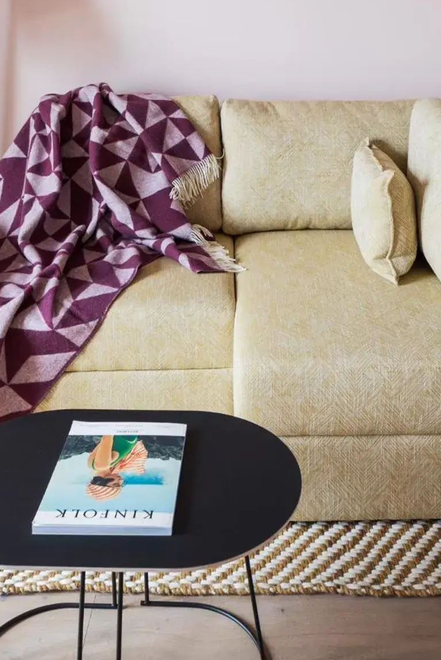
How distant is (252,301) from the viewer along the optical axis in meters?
2.36

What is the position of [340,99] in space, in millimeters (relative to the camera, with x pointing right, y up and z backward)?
(435, 832, -3304)

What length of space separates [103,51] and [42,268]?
1.12 meters

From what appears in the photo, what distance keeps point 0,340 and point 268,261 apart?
79cm

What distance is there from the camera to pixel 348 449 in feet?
6.81

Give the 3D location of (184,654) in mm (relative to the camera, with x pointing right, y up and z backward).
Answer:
(-63, -579, -1749)

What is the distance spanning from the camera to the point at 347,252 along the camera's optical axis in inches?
105

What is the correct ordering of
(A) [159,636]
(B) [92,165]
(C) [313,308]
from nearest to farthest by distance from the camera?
(A) [159,636]
(C) [313,308]
(B) [92,165]

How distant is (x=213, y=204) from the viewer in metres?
2.93

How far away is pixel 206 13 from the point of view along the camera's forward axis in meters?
3.21

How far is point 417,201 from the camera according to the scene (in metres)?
2.56

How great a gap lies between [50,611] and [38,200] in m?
1.25

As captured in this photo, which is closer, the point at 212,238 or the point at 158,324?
the point at 158,324

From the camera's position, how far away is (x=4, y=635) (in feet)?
5.96

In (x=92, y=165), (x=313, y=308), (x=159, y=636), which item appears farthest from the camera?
(x=92, y=165)

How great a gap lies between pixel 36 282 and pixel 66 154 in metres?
0.58

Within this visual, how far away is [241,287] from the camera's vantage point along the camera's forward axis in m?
2.49

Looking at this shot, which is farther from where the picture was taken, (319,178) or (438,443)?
(319,178)

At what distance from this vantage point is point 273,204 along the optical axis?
290 cm

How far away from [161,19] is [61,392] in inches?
61.2

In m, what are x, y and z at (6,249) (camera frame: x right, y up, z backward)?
(-0.62, 0.23, -2.71)

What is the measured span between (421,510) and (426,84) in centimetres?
175

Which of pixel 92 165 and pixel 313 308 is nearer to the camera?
pixel 313 308
